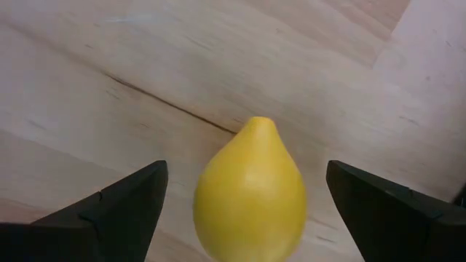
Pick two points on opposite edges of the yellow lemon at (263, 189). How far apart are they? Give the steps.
Actual size: about 4.2 cm
Opposite edges: (196, 189), (304, 189)
Size in pixels = 304 - 196 = 108 px
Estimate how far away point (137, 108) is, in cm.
10.4
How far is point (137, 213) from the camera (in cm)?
7.8
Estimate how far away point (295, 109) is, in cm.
11.0
